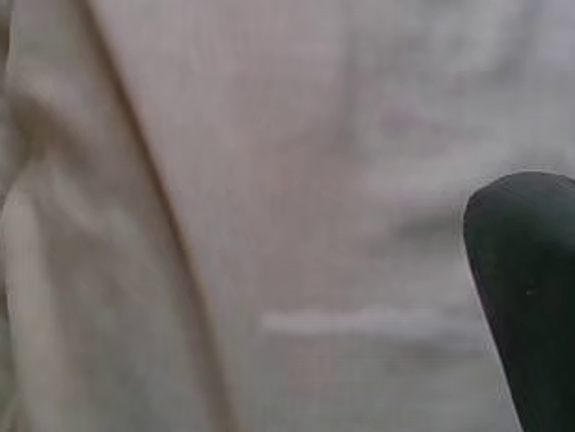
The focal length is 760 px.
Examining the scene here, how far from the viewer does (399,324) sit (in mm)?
146

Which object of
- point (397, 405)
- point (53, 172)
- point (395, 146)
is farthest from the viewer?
point (53, 172)

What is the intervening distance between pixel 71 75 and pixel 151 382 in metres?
0.078

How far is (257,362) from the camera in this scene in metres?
0.137

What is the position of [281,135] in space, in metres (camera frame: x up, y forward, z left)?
(0.017, 0.153, 0.001)

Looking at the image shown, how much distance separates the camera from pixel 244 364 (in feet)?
0.451

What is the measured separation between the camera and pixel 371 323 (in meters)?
0.144

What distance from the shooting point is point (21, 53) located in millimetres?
209

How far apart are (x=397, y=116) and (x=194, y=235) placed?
0.052 metres

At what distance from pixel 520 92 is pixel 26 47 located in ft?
0.425

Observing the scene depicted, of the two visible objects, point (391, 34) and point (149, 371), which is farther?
point (391, 34)

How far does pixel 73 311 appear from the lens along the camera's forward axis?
165 mm

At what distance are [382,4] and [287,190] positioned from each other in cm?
5.5

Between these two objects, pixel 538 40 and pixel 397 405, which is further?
pixel 538 40

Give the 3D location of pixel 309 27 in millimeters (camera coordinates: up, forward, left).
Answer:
(42, 166, -5)

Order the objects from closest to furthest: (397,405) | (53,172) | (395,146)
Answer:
1. (397,405)
2. (395,146)
3. (53,172)

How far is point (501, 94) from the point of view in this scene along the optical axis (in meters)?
0.176

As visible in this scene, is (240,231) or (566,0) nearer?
(240,231)

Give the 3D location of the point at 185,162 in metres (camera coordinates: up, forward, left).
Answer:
(0.011, 0.148, 0.021)

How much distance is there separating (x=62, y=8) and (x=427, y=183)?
100mm

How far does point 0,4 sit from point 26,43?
0.049m

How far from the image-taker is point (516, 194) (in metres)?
0.097

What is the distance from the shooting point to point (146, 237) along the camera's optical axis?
0.152 m
